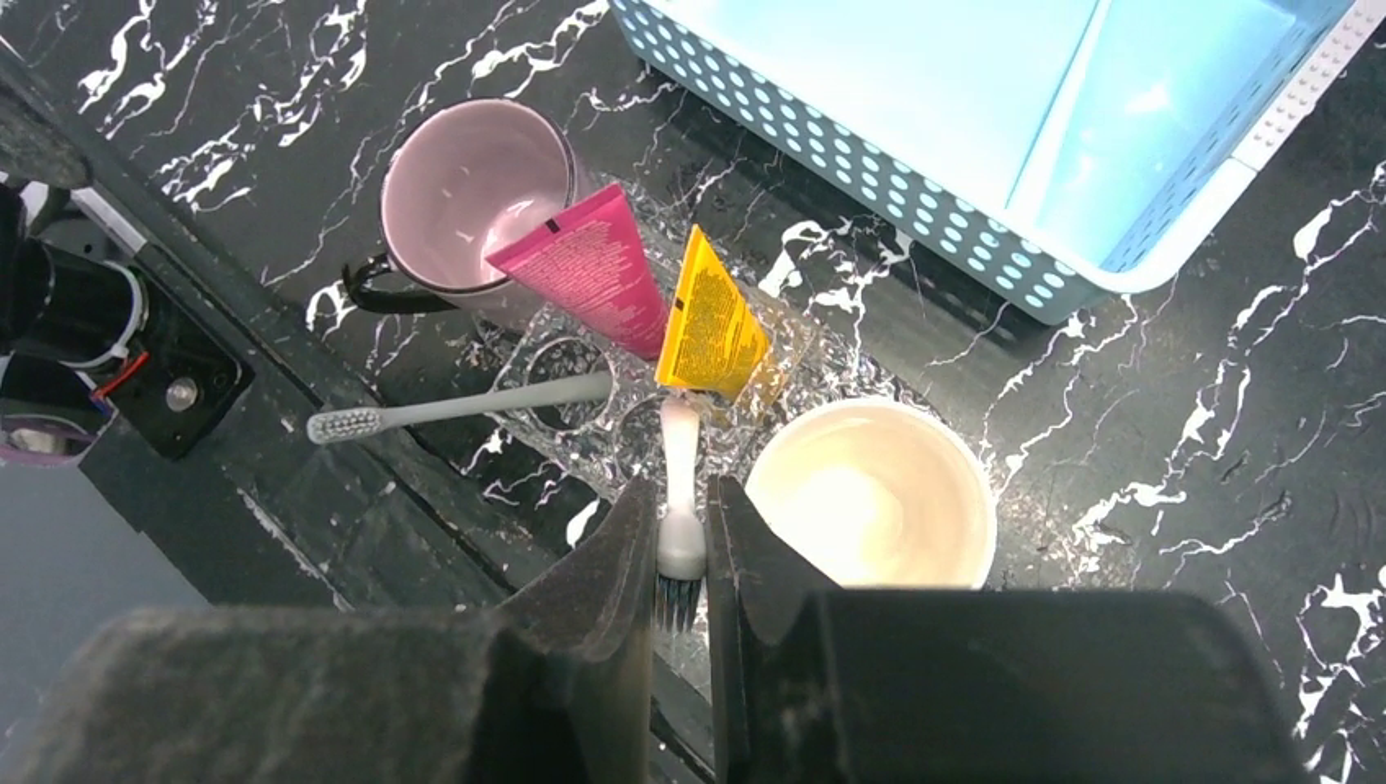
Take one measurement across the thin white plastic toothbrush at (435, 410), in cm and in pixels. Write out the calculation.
Actual size ≈ 10.7 cm
Edge pixels: (308, 431), (611, 382)
Apparent size = √((611 − 308)² + (431 − 382)²) = 307 px
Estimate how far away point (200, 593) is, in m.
0.388
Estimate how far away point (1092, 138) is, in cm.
33.7
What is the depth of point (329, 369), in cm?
40.0
